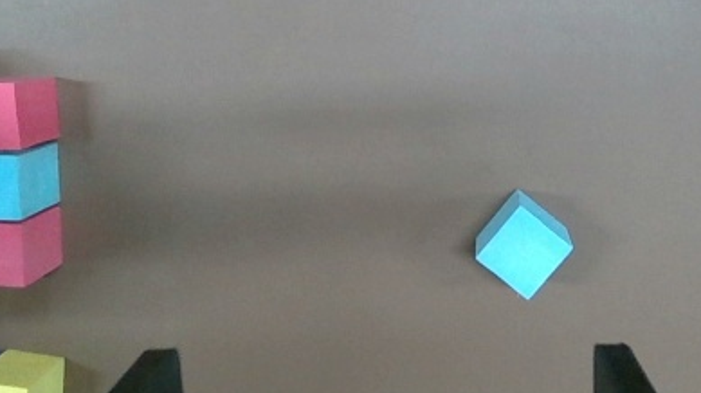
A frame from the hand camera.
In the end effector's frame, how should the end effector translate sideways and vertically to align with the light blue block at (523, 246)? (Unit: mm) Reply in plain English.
Aligning the claw with the light blue block at (523, 246) in the gripper's own frame takes 87 millimeters right and 112 millimeters down.

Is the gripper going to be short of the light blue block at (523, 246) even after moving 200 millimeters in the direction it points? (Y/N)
Y

